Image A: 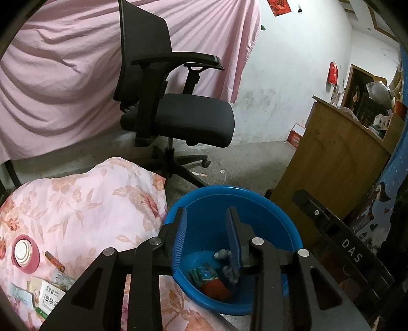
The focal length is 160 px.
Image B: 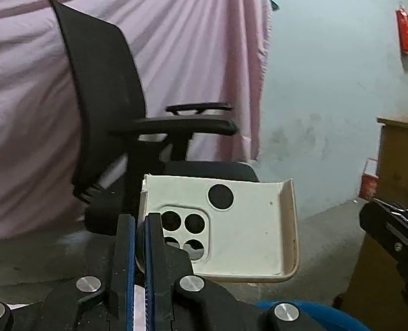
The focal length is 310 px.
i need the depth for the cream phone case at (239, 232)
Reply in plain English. Looking through the camera, the cream phone case at (239, 232) is about 13.2 centimeters away.
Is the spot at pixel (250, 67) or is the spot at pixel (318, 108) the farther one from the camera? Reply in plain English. Checking the spot at pixel (250, 67) against the spot at pixel (318, 108), the farther from the camera turns out to be the spot at pixel (318, 108).
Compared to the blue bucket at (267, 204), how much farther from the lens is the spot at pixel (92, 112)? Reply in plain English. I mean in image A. Subtracting the depth of the blue bucket at (267, 204) from that of the spot at pixel (92, 112) gives 33.1 centimeters.
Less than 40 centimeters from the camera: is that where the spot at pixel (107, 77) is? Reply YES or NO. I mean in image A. NO.
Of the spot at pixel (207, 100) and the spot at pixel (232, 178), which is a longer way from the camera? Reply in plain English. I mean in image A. For the spot at pixel (207, 100) versus the spot at pixel (232, 178), the deeper object is the spot at pixel (232, 178).
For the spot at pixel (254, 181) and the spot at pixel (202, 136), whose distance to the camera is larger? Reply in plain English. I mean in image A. Of the spot at pixel (254, 181) and the spot at pixel (202, 136), the more remote from the camera is the spot at pixel (254, 181).
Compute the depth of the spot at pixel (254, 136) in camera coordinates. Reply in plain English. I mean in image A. The spot at pixel (254, 136) sits 156.7 centimeters from the camera.
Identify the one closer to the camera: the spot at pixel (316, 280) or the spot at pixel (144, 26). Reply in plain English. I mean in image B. From the camera's viewpoint, the closer of the spot at pixel (316, 280) and the spot at pixel (144, 26) is the spot at pixel (144, 26).
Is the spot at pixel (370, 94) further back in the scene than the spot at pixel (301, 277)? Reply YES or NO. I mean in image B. YES.
